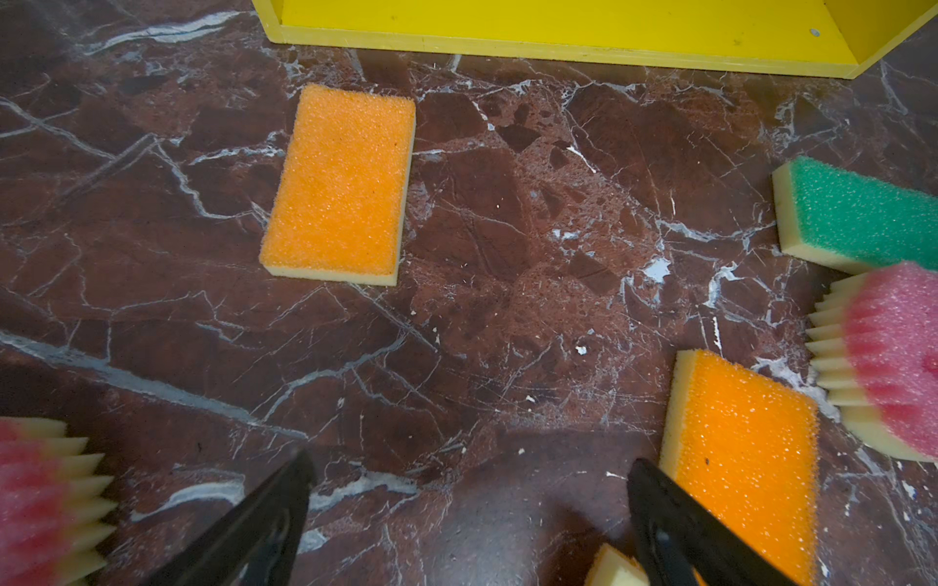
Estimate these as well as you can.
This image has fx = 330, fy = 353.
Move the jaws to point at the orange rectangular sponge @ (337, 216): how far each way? That's 7.2 centimetres to the left and 4.1 centimetres up.
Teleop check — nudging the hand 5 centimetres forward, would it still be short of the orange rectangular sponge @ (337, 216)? Yes.
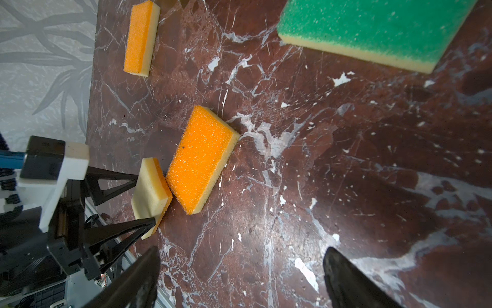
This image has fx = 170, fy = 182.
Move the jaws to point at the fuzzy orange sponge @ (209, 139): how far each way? That's 3.8 centimetres to the left and 1.2 centimetres up.
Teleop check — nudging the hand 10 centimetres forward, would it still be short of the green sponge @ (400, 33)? No.
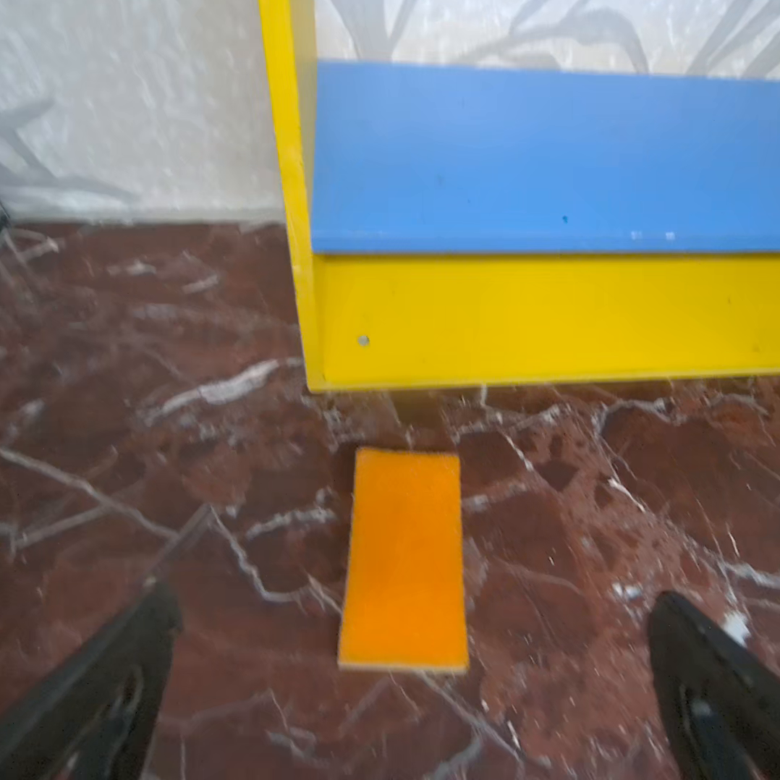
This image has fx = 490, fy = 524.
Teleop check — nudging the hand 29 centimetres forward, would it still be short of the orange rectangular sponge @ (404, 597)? No.
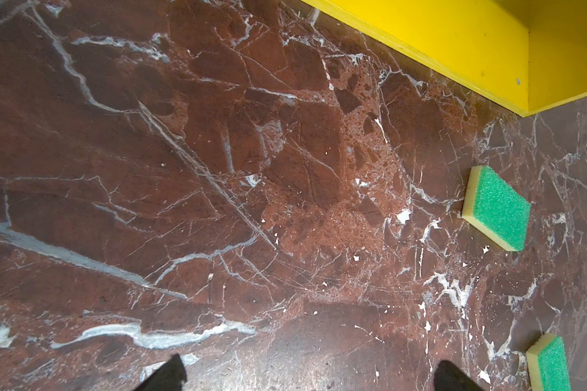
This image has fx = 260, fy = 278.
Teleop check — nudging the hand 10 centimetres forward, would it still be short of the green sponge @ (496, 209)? Yes.
